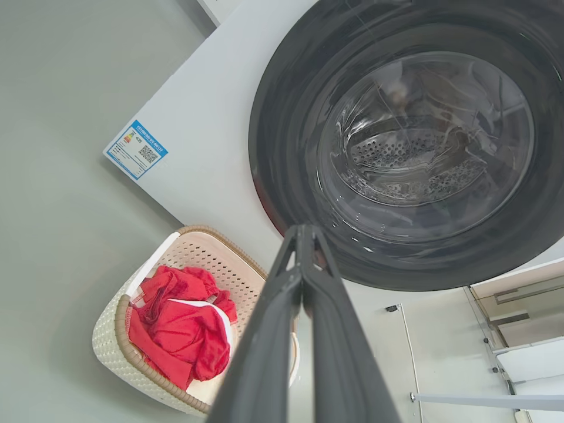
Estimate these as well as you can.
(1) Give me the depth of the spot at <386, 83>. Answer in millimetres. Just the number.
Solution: 392
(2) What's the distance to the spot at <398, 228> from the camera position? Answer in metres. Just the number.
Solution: 0.523
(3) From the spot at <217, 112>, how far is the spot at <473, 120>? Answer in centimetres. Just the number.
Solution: 37.9
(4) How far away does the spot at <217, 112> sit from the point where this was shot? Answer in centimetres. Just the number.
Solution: 45.8
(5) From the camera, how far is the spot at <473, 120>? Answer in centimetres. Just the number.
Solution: 39.4
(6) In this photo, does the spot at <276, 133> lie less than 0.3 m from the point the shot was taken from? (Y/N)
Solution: N
